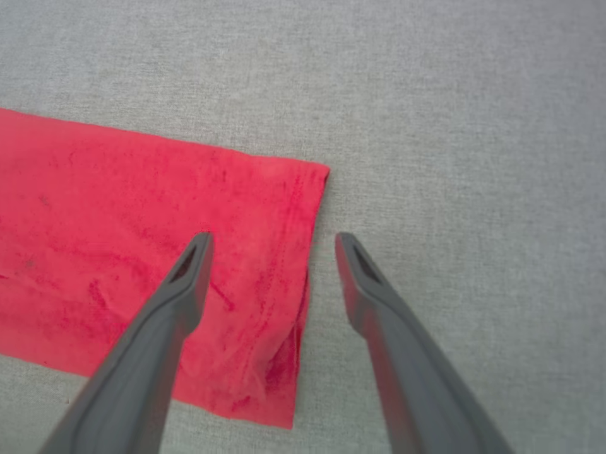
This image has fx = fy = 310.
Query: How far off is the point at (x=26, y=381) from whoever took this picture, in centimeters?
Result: The point at (x=26, y=381) sits about 17.0 centimeters away.
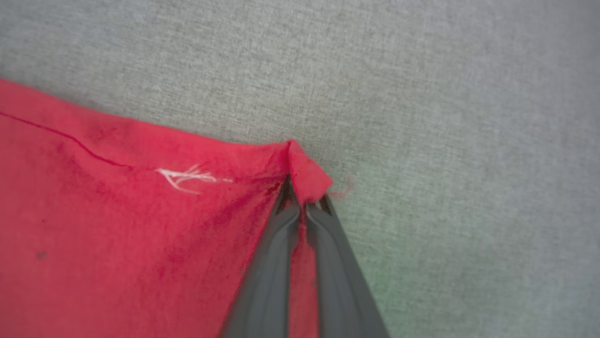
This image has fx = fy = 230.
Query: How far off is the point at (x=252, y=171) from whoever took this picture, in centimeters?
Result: The point at (x=252, y=171) sits about 9.2 centimeters away.
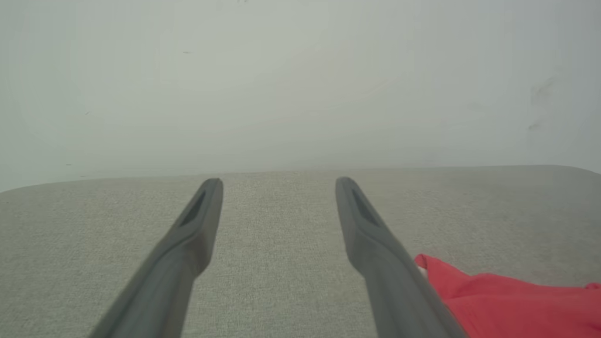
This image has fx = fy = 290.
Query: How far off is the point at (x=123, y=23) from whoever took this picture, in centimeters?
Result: The point at (x=123, y=23) sits about 48.6 centimeters away.
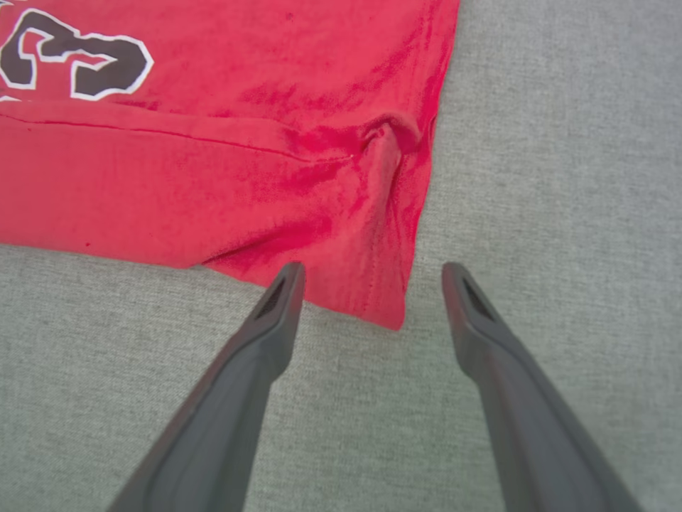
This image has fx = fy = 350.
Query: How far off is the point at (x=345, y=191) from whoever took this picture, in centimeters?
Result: The point at (x=345, y=191) sits about 14.0 centimeters away.
